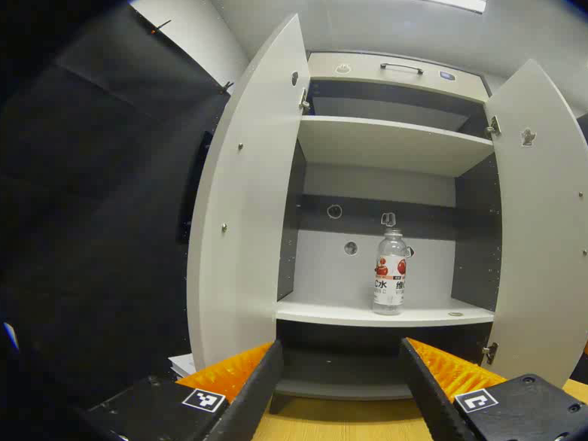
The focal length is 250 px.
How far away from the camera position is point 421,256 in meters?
0.601

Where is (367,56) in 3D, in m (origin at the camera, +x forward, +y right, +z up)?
(0.483, 0.163, 0.511)

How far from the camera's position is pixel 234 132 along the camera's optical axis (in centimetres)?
21.5

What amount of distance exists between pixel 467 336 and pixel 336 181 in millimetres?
595

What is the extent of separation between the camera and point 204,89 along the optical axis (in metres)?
0.944

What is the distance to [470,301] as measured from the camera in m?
0.448

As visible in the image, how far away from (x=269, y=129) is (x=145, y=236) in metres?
0.725

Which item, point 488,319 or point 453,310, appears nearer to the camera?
point 488,319

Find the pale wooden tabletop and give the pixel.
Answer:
(345, 436)

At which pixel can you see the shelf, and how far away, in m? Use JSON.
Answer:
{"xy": [456, 312], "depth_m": 0.387}

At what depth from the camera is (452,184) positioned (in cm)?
60.9

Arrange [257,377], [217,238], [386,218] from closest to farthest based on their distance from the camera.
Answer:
[257,377] < [217,238] < [386,218]

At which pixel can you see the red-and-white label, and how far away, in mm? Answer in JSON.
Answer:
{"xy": [391, 273], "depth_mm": 415}

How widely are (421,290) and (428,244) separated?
6.07 inches

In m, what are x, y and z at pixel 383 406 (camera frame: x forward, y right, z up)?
(0.408, 0.197, -0.540)

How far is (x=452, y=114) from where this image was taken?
497mm

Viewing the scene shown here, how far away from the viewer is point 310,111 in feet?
1.933

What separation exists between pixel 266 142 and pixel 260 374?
11.44 inches

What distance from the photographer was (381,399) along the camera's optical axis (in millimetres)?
354
